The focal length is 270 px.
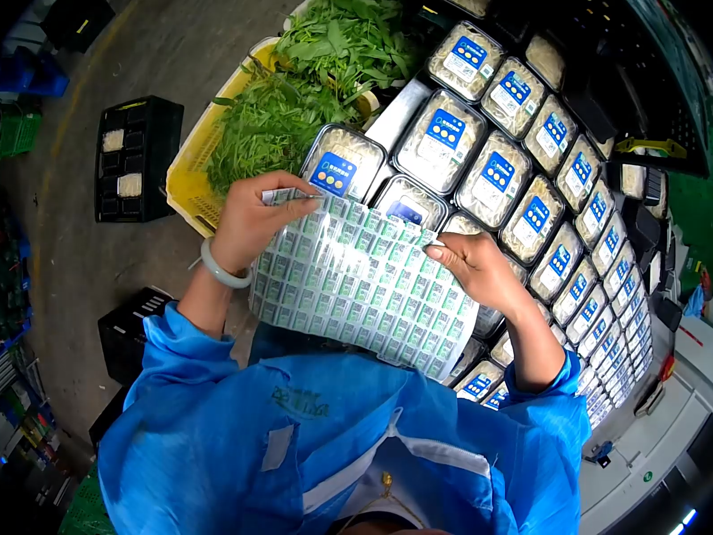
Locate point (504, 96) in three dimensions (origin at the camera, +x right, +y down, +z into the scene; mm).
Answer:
(283, -324, 388)

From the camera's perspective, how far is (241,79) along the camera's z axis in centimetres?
58.5

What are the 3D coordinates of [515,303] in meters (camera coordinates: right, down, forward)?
(0.175, 0.040, 0.264)

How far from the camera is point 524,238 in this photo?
48.6 cm

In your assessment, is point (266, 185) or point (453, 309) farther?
point (453, 309)

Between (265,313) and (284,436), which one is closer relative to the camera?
(284,436)

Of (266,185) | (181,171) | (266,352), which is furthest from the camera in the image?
(181,171)

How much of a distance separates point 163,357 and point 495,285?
1.252 ft

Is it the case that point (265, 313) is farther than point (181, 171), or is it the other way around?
point (181, 171)

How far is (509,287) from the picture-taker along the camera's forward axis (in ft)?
0.854

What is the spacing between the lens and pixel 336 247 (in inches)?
11.76

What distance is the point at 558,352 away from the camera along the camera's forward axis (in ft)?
0.921

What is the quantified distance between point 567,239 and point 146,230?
5.450ft

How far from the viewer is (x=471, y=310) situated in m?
0.295

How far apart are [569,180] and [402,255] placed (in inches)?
18.24

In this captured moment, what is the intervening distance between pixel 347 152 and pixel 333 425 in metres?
0.389

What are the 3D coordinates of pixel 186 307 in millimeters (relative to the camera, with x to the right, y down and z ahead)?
(-195, 45, 269)

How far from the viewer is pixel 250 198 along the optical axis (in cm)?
24.6

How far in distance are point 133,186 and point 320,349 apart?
1051 mm

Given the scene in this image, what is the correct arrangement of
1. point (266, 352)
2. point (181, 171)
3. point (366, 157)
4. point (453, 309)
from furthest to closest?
1. point (181, 171)
2. point (266, 352)
3. point (366, 157)
4. point (453, 309)

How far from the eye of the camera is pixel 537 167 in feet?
1.435

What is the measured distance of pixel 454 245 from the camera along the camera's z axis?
0.280 meters

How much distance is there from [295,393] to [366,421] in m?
0.079
